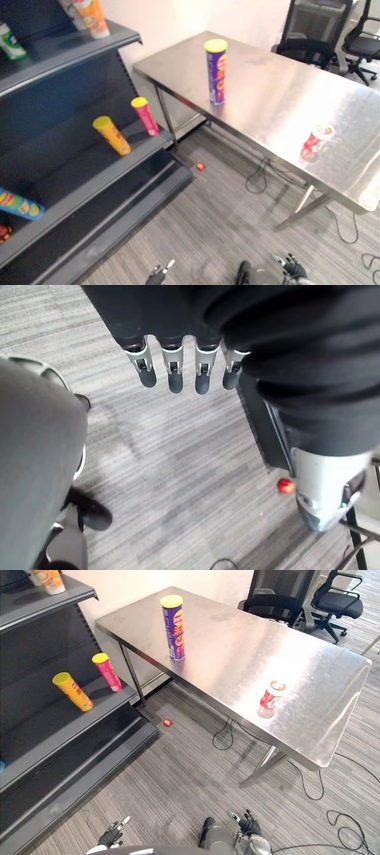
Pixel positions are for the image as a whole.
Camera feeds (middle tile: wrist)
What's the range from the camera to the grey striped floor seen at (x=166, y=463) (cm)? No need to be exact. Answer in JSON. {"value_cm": 62}
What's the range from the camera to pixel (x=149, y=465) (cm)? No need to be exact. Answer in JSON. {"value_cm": 60}
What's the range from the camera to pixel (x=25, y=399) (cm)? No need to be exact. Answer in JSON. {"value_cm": 12}
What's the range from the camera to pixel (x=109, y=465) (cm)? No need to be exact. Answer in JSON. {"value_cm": 55}
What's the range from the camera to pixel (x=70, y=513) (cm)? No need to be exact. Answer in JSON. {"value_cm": 45}
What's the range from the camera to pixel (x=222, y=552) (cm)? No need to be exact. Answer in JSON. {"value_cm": 70}
